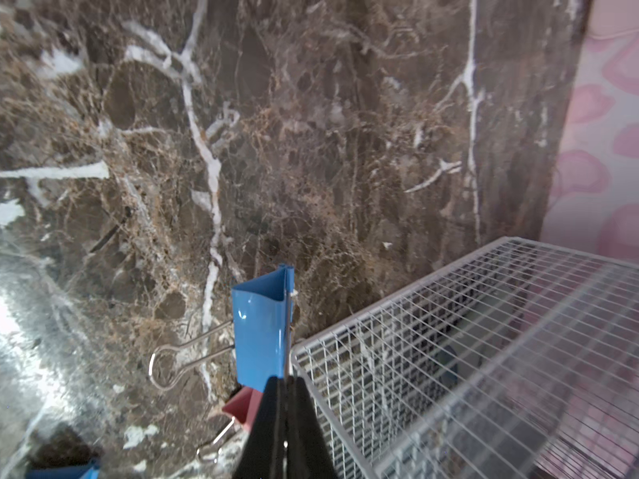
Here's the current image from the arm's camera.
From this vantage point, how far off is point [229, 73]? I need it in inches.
Approximately 5.0 in.
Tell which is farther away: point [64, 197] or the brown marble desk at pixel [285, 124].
That would be the brown marble desk at pixel [285, 124].
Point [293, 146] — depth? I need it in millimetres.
The depth is 158 mm.
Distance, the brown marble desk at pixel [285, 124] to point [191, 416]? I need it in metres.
They're about 0.181 m apart.
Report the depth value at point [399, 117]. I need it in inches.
Close to 7.9 in.
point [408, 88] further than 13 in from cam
no
